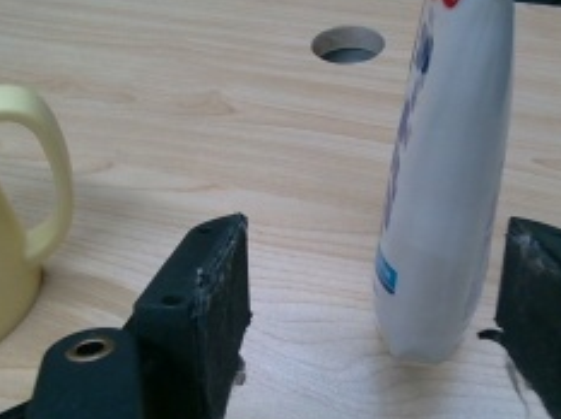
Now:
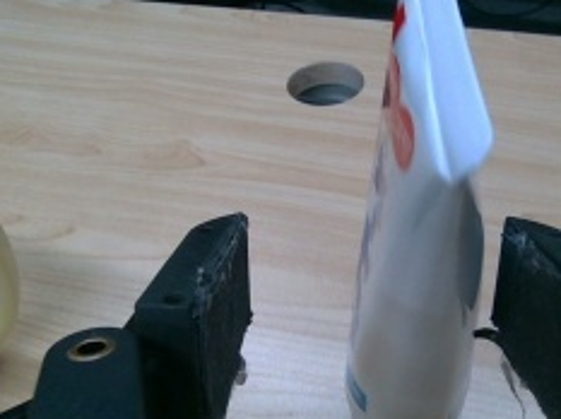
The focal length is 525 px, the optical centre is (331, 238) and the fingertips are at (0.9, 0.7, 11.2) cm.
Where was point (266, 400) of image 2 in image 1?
[297, 308]
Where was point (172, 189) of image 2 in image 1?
[204, 132]
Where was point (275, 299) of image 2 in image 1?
[303, 226]
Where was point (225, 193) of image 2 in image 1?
[253, 137]
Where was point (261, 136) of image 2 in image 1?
[287, 88]
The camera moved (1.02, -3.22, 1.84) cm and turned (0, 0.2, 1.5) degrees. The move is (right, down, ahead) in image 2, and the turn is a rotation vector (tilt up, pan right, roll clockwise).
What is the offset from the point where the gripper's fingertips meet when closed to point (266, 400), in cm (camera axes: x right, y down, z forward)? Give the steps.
Match in image 1: (297, 308)
Lens distortion: small
With the camera's turn undone = (297, 308) rotated by (0, -0.2, -1.5) degrees = (297, 309)
Shift in y = 309 − 400 = -91 px
Pixels from centre = 309 − 238 = 71 px
Depth = (focal length × move down − pixels from centre × move ahead) ÷ shift = (525 × (-3.22) − 71 × 1.84) ÷ (-91) = (-1690.5 − 130.64) ÷ (-91) = -1821.14 ÷ (-91) = 20.0 cm
Right of the camera = (x − centre x) × depth ÷ focal length = (266 − 331) × 20.0 ÷ 525 = -2.5 cm
Down from the camera = (y − centre y) × depth ÷ focal length = (400 − 238) × 20.0 ÷ 525 = 6.2 cm
From the fingertips = (right, down, depth) − fingertips = (-2.5, 6.2, 20.0) − (0.9, 0.7, 11.2) = (-3.4, 5.5, 8.8) cm
Is that point where the fingertips would close? no
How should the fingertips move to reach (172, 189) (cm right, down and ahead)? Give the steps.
Match in image 1: (204, 132)
Lens distortion: small
With the camera's turn undone = (204, 132) rotated by (0, -0.2, -1.5) degrees = (199, 135)
Shift in y = 135 − 189 = -54 px
Pixels from centre = 135 − 238 = -103 px
Depth = (focal length × move down − pixels from centre × move ahead) ÷ shift = (525 × (-3.22) − (-103) × 1.84) ÷ (-54) = (-1690.5 − (-189.52)) ÷ (-54) = -1500.98 ÷ (-54) = 27.8 cm
Right of the camera = (x − centre x) × depth ÷ focal length = (172 − 331) × 27.8 ÷ 525 = -8.4 cm
Down from the camera = (y − centre y) × depth ÷ focal length = (189 − 238) × 27.8 ÷ 525 = -2.6 cm
From the fingertips = (right, down, depth) − fingertips = (-8.4, -2.6, 27.8) − (0.9, 0.7, 11.2) = (-9.3, -3.3, 16.6) cm
Is that point where the fingertips would close? no
